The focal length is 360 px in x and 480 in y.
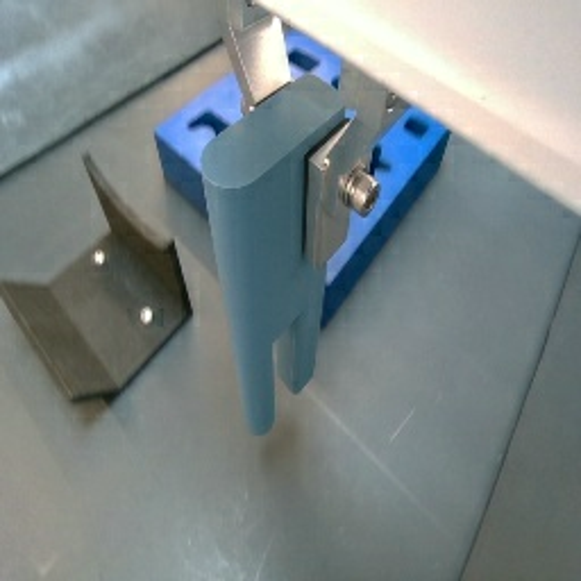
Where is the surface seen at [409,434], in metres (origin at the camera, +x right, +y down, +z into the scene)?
(0.097, 0.083, 0.271)

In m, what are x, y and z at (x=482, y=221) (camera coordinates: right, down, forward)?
(0.212, -0.055, 0.376)

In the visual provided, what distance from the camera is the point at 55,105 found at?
42.8 cm

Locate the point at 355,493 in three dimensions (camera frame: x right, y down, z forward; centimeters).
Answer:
(5.1, 10.9, 25.2)

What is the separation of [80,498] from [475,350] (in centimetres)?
32.4

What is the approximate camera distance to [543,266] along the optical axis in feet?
1.14

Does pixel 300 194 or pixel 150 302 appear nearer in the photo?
pixel 300 194

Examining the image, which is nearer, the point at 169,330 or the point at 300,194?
the point at 300,194

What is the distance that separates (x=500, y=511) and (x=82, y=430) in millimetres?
304

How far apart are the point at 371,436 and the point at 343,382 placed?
0.127 feet

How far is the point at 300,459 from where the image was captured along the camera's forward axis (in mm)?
263

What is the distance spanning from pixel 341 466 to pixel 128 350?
0.19 m

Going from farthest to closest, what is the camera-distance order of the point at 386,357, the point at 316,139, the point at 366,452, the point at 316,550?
the point at 386,357 → the point at 366,452 → the point at 316,550 → the point at 316,139

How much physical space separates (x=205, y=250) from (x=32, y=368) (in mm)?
166

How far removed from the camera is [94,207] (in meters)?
0.38

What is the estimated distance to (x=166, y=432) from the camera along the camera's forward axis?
271 millimetres

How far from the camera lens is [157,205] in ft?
1.26

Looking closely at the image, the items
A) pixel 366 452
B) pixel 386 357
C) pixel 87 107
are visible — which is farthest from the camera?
pixel 87 107

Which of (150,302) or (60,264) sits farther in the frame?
(60,264)

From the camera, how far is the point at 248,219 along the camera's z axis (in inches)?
4.53

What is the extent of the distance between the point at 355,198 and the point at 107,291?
0.907 ft

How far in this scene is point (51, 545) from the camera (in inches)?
9.29

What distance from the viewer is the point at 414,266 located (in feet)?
1.14
